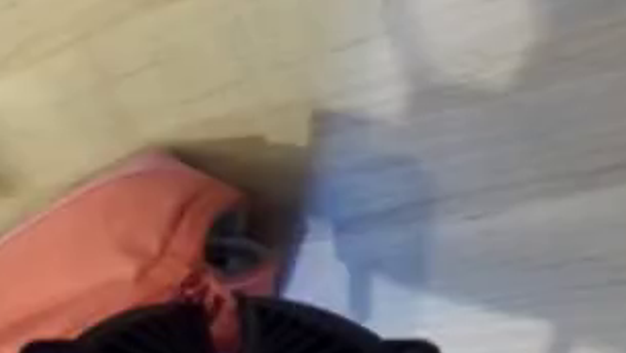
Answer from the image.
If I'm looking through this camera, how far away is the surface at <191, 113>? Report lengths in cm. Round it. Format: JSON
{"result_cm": 26}
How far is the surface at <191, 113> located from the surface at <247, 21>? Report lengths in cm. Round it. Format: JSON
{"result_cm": 4}
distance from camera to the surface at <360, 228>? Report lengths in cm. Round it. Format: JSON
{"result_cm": 25}
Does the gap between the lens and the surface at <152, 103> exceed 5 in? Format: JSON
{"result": true}
